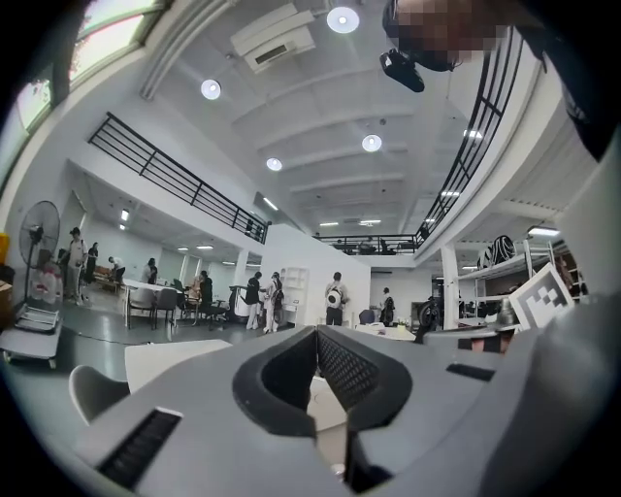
i need the depth for the surface at (272, 116)
[cm] Round it. Don't use digits.
Answer:
Three hundred sixty-five centimetres.
How far does the surface at (334, 210) lie from the point of view of this shot in cm? Round it. Don't use digits.
Answer:
Seven hundred eighty centimetres.
how far away is the surface at (202, 147) from the camera in this shot
[cm] Round it. Don't use digits.
Answer:
Three hundred twenty-five centimetres.
Find the distance between the surface at (405, 204) and the surface at (383, 269). [cm] Round it. Don't use digits.
Answer:
Three hundred twenty-two centimetres.
Identify whichever of the surface at (405, 204) and the surface at (182, 233) lies farther from the camera.
Answer:
The surface at (405, 204).
Tell me the distance from the viewpoint to the surface at (383, 269). [cm] Round it. Don't use digits.
Answer:
Five hundred twenty-one centimetres.
Please report the distance between the lens and the surface at (317, 249). [cm] Round it. Don't use digits.
Answer:
Four hundred seventy-nine centimetres.
